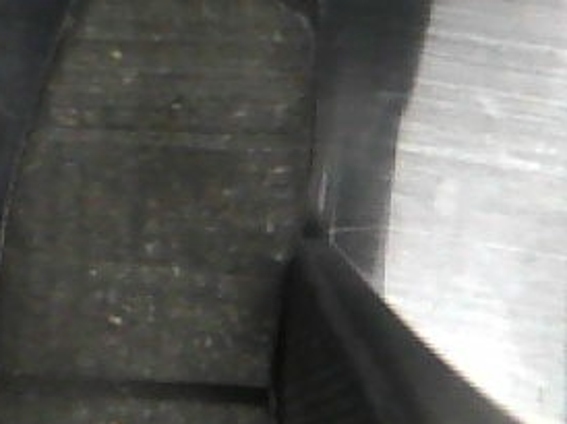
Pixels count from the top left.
Depth difference? pixel (501, 193) vs. pixel (336, 352).
(a) 0.132 meters
(b) 0.068 meters
(c) 0.018 meters
(d) 0.035 meters

d

What's the distance to pixel (536, 218) from the camera position?
(a) 0.268 meters
(b) 0.067 meters
(c) 0.034 meters
(d) 0.134 meters

d

From this vantage point, how far off is pixel (489, 61)?
(a) 0.127 meters
(b) 0.196 meters

a

please estimate depth for pixel (321, 263)
(a) 0.114 meters
(b) 0.208 meters
(c) 0.378 meters
(d) 0.062 meters

a

Distance of pixel (392, 319) from camera < 0.058 meters?
(a) No
(b) Yes

a

Length of the straight line joining pixel (321, 323) and pixel (336, 352)?

0.005 meters.

distance from camera to pixel (321, 323)?
(a) 0.062 meters
(b) 0.102 meters

b

